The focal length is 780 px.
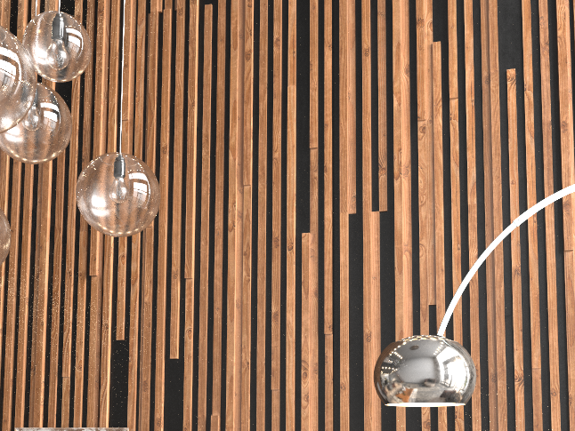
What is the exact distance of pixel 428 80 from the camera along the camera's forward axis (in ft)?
14.5

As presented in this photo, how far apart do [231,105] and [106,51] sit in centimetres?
92

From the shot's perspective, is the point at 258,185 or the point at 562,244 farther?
the point at 258,185

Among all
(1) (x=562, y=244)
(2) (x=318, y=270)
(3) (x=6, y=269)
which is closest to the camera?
(1) (x=562, y=244)

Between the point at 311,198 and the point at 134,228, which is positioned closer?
the point at 134,228

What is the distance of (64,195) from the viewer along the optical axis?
4.80m

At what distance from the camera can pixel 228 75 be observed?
4.73 m

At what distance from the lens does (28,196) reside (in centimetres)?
483

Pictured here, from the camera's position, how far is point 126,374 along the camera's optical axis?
14.4 feet

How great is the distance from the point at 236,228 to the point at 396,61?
1252 millimetres

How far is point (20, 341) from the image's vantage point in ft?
15.0

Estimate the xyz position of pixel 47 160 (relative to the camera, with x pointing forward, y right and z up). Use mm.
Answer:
(2422, -724, 161)

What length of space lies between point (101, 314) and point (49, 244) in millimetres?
567

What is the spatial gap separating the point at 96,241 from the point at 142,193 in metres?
2.51

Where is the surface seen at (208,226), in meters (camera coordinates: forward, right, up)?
(4.50, -0.45, -0.06)

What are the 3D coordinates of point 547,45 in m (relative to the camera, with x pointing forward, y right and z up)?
(4.29, 1.35, 0.86)

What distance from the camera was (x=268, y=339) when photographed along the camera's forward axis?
13.9 ft

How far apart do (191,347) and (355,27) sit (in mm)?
2011

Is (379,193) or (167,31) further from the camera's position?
(167,31)

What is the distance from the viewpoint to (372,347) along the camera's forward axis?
407cm

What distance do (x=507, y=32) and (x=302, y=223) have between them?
1473 millimetres

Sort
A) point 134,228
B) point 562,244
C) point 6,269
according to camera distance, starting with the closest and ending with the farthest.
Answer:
point 134,228
point 562,244
point 6,269

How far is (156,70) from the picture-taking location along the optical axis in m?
4.84
